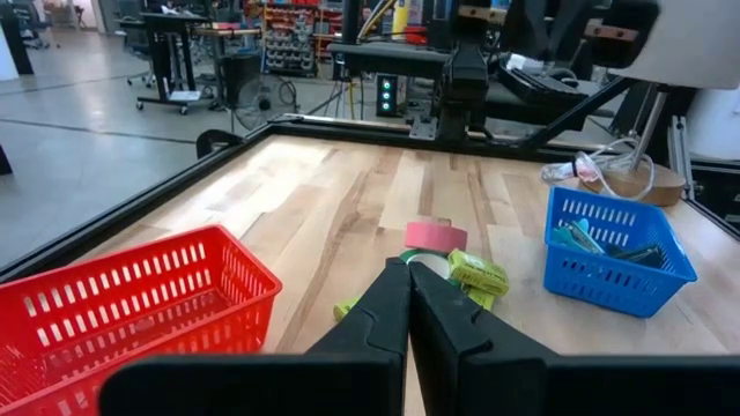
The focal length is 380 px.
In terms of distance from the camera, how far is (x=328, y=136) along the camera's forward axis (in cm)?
75.3

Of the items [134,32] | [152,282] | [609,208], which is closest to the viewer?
[152,282]

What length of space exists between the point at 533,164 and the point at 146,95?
420.0 cm

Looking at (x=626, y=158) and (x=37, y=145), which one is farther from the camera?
(x=37, y=145)

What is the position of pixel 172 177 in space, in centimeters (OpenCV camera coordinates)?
(-27.5, -4.7, 51.0)

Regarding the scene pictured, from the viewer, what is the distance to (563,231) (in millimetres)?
419

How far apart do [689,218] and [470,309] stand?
629 millimetres

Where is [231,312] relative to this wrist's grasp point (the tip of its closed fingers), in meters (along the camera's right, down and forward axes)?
(-0.101, 0.046, 0.131)

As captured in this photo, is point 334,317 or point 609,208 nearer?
point 334,317

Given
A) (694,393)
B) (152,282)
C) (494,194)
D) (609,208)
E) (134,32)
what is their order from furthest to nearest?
(134,32)
(494,194)
(609,208)
(152,282)
(694,393)

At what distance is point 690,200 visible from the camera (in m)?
0.578

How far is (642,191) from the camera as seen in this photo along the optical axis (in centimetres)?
54.1

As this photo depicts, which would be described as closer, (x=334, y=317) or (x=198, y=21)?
(x=334, y=317)

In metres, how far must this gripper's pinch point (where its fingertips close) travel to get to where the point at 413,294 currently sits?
0.023

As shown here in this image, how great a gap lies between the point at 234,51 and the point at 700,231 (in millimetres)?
3816

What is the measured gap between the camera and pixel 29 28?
14.315 ft

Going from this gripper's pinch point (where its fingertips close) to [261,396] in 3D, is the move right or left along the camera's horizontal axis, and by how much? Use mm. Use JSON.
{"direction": "left", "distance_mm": 21}

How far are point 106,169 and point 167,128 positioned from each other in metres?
0.857

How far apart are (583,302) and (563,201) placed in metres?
0.142

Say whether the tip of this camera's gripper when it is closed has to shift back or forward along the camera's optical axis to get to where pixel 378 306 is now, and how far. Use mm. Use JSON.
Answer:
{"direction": "back", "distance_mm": 34}

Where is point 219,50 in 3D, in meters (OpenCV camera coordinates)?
(-1.364, -1.430, 3.292)

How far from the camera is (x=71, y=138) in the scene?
2.810m

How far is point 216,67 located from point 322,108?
1024 mm

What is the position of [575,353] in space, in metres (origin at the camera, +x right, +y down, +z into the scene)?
(0.164, 0.115, 0.302)

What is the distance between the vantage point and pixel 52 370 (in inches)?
10.25

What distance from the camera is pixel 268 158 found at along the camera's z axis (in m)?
0.640

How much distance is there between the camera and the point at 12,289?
0.796ft
